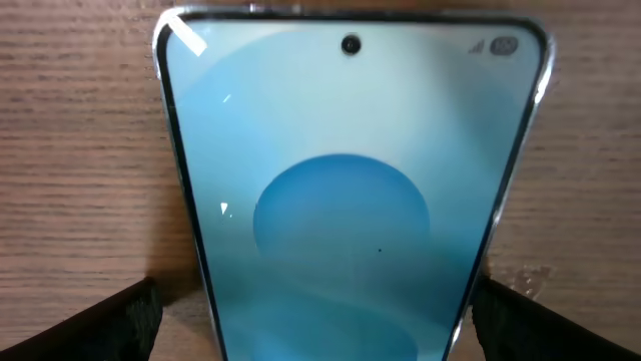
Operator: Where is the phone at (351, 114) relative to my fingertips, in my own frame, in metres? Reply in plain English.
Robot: The phone is 0.01 m right, 0.06 m up and 0.01 m back.
